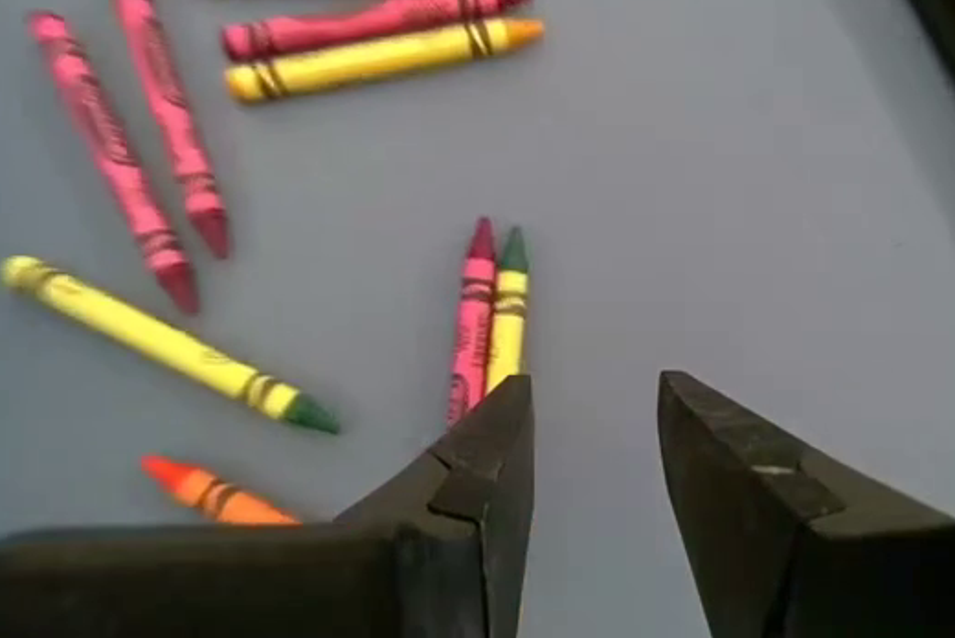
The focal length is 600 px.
What's the approach distance from the fingertips to the pink crayon at 410,13?
A: 0.096 m
B: 0.152 m

A

In the gripper's camera frame: up or down to point at the red-pink crayon at 83,96?
A: down
B: up

B

Is the gripper to the left of the orange crayon at 234,508 in the image?
A: No
B: Yes

A

What distance lies between the yellow-green crayon at 30,274 and the tips of the gripper?
A: 0.038 m
B: 0.275 m
C: 0.073 m
D: 0.142 m

D

Does the ray from the fingers go within 0.04 m of the pink crayon at 410,13?
A: No
B: Yes

A

Operator check: the red-pink crayon at 83,96 left or right of TCP?
A: right
B: left

B

